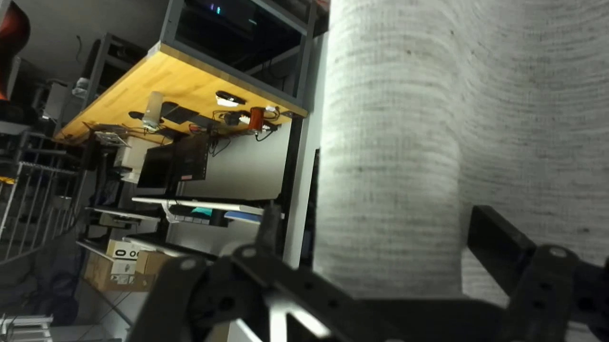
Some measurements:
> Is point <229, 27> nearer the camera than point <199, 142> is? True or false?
true
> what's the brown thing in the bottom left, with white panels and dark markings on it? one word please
box
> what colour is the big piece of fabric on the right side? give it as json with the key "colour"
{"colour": "grey"}
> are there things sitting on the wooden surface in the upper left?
yes, there are several things on it.
